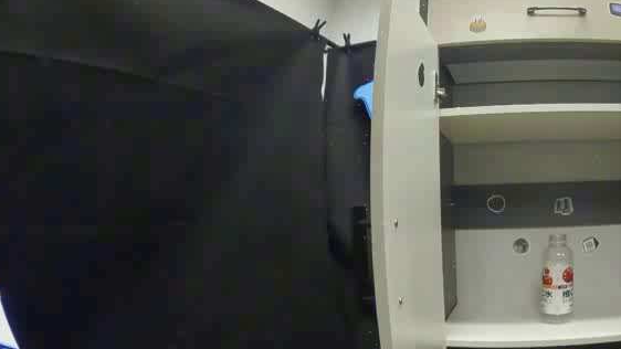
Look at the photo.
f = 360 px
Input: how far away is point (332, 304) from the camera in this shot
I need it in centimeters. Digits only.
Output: 117.2
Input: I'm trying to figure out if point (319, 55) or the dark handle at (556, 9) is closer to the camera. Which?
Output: dark handle at (556, 9)
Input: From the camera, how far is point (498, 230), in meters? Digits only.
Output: 0.784
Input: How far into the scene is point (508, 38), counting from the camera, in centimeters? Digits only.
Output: 51.4
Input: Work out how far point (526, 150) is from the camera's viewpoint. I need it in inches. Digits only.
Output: 30.0
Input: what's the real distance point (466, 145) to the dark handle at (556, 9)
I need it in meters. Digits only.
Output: 0.450
